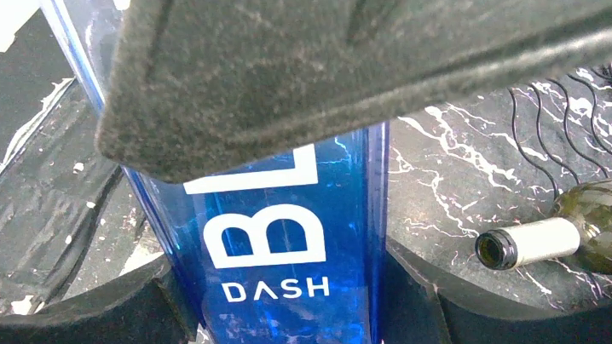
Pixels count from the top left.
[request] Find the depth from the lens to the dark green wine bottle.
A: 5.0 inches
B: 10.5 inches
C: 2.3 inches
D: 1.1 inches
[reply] B
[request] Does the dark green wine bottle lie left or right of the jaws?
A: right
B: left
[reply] A
